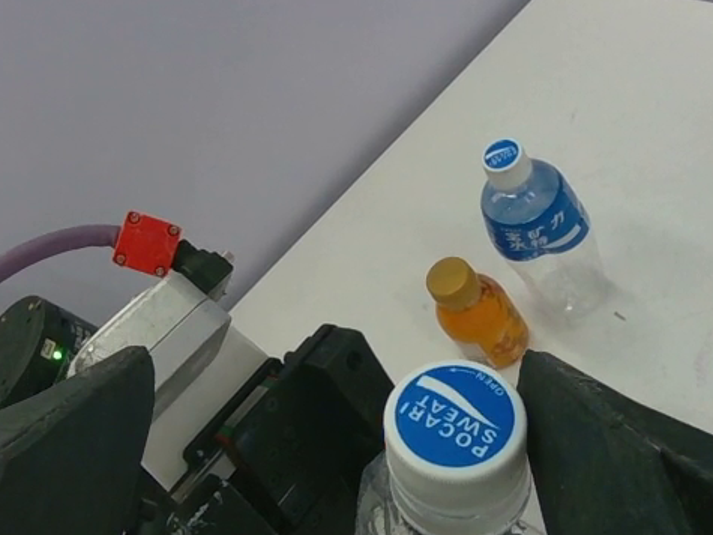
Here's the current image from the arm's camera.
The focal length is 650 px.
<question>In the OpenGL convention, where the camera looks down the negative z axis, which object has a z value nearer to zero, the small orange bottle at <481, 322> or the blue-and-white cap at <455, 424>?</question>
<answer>the blue-and-white cap</answer>
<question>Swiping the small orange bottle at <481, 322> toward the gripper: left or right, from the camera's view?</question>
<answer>left</answer>
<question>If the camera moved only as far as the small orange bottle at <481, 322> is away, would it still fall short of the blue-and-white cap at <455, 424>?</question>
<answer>no</answer>
